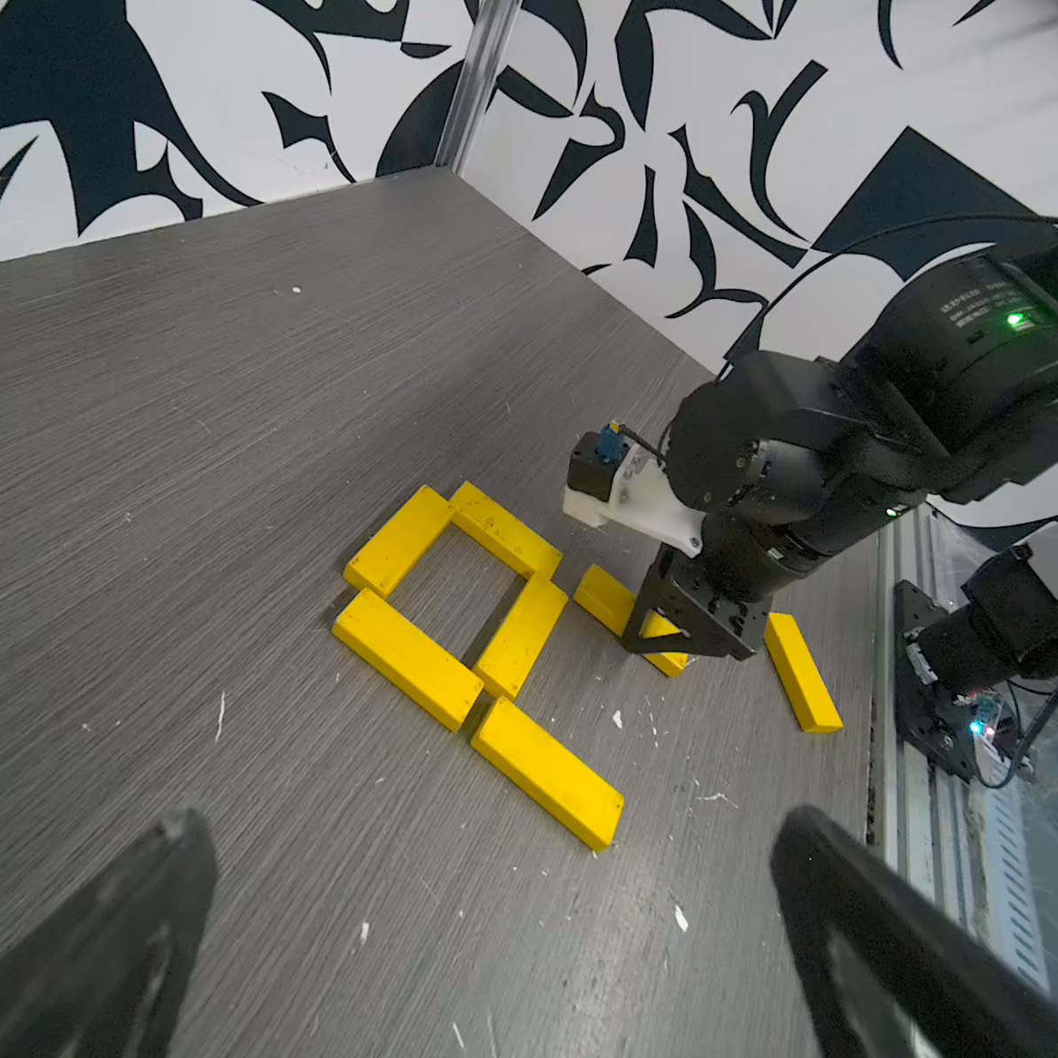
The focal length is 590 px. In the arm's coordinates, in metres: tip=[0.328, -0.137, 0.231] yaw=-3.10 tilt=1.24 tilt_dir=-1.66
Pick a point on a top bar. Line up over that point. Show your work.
Top bar: pixel (399, 540)
Going straight down, the gripper lands at: (296, 999)
Gap right in the picture ≈ 0.018 m
Gap up in the picture ≈ 0.220 m
Picture right, in the arm's axes = (cos(yaw), sin(yaw)) = (cos(-3.10), sin(-3.10)) = (-0.999, -0.042)
Picture up, in the arm's axes = (-sin(yaw), cos(yaw)) = (0.042, -0.999)
Move = gap right × picture right + gap up × picture up = 0.018 × (-0.999, -0.042) + 0.220 × (0.042, -0.999) = (-0.009, -0.221) m
Goal = tip + move = (0.328, -0.137) + (-0.009, -0.221) = (0.319, -0.358) m
Distance to move = √((-0.009)² + (-0.221)²) = 0.221 m
Lined up before moving (within 0.02 m)? 0.221 ≥ 0.02, so no
